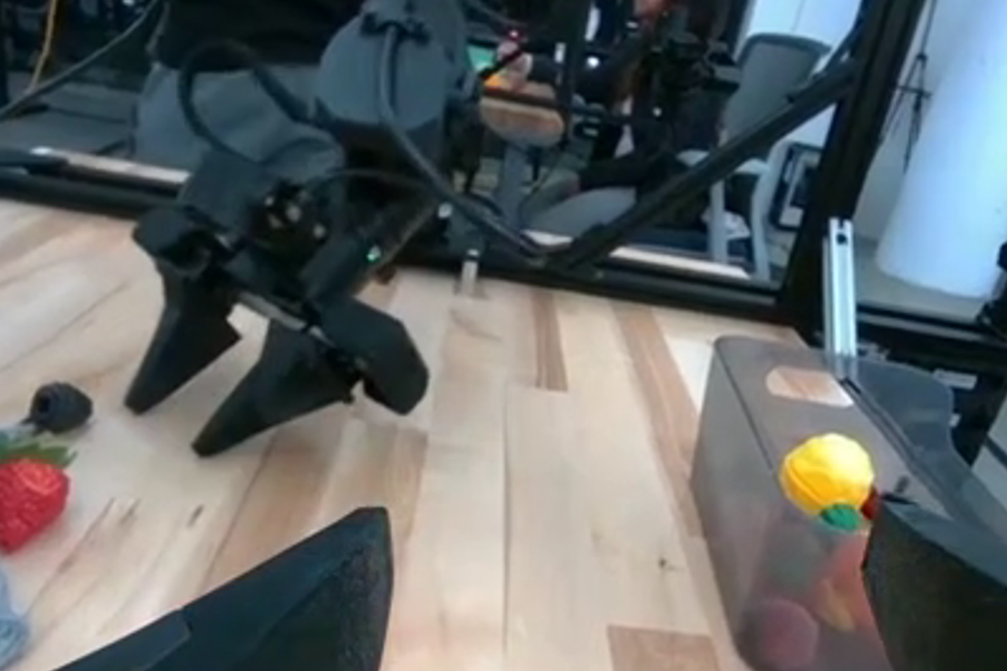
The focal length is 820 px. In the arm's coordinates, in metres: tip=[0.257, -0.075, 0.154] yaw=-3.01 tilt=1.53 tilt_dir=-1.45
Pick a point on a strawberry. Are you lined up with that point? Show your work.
Strawberry: pixel (21, 493)
Going straight down, the gripper lands: below the image
Error right in the image ~ -0.196 m
Error up in the image ~ 0.193 m
Image right, in the arm's axes = (cos(yaw), sin(yaw)) = (cos(-3.01), sin(-3.01)) = (-0.991, -0.131)
Image up, in the arm's axes = (-sin(yaw), cos(yaw)) = (0.131, -0.991)
Move = error right * image right + error up * image up = -0.196 * (-0.991, -0.131) + 0.193 * (0.131, -0.991) = (0.220, -0.166) m
New position = tip + move = (0.257, -0.075) + (0.220, -0.166) = (0.477, -0.241) m
Distance to move = sqrt(0.220**2 + (-0.166)**2) = 0.276 m
Lined up (within 0.02 m)? 0.276 >= 0.02, so no
